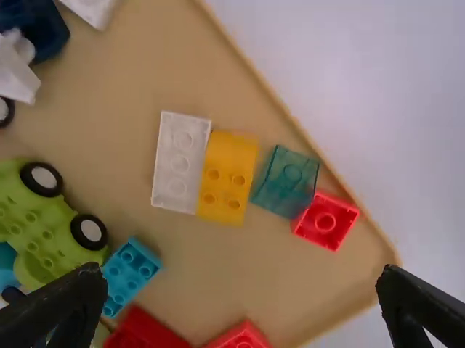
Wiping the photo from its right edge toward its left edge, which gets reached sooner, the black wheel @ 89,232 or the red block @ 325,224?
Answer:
the red block
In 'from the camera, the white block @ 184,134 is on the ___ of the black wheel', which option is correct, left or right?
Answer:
right
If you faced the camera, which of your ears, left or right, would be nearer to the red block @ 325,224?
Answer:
left
